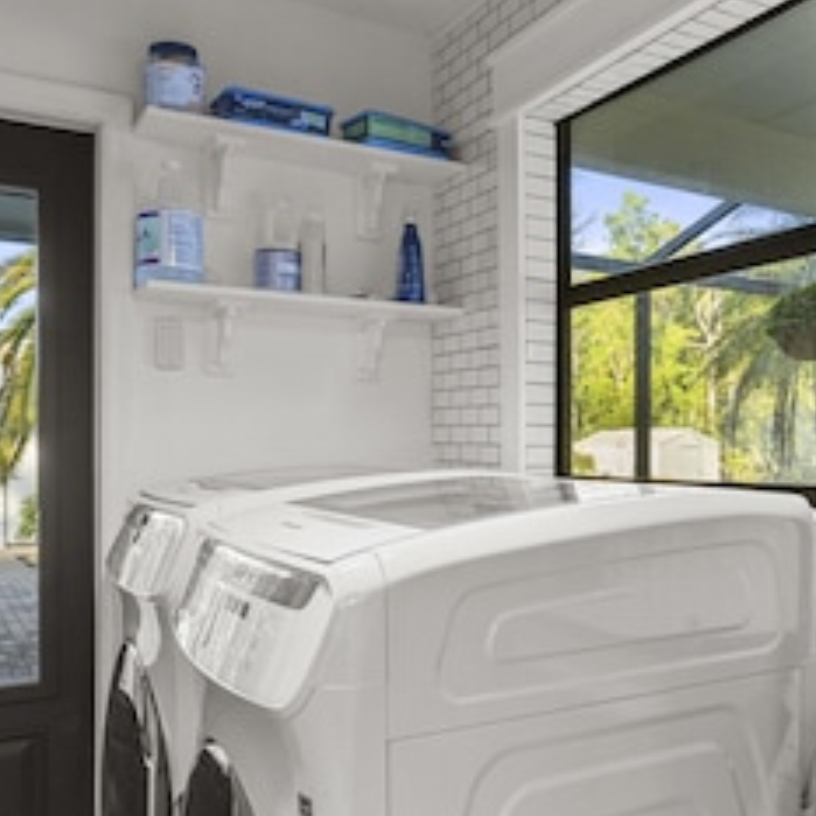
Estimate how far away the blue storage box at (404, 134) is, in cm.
289.1
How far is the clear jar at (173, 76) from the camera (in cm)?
256.9
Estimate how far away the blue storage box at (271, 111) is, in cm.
269.3
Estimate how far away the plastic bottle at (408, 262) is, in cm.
303.9
